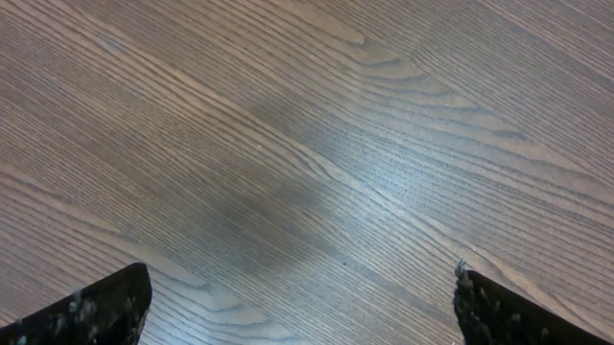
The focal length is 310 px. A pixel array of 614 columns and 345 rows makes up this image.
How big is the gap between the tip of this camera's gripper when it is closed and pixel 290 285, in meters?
0.22

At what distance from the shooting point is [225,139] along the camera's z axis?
0.30 metres

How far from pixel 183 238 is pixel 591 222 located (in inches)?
15.82

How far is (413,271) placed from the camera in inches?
11.94

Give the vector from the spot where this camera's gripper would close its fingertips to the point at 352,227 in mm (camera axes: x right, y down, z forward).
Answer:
(44, 19, 207)

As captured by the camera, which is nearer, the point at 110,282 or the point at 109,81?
the point at 110,282

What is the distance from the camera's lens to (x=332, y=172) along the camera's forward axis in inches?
11.92

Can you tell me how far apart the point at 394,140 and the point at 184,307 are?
0.26m

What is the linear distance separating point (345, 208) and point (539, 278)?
0.672ft

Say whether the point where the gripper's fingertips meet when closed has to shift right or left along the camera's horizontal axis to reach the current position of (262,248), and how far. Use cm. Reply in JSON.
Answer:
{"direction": "left", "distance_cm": 4.3}

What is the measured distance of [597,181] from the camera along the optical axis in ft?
1.01

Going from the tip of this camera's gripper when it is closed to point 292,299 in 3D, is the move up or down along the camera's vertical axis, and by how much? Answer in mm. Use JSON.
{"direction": "down", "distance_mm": 89}

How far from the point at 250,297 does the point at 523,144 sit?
0.31 m

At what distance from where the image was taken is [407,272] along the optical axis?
11.93 inches

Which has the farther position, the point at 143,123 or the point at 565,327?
the point at 143,123

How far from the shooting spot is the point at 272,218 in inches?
11.88

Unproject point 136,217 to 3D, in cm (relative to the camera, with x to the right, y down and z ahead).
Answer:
(-16.6, 4.3, 30.0)

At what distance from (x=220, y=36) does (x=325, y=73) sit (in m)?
0.11

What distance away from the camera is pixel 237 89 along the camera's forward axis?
0.30 metres

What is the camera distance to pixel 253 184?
302 millimetres

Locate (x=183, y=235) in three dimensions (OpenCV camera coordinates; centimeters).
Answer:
(-12.0, 6.0, 30.1)

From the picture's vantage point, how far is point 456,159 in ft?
1.00

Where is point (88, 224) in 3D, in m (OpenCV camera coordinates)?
(-0.213, 0.050, 0.300)

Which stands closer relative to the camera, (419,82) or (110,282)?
(110,282)

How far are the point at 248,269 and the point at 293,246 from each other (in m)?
0.05
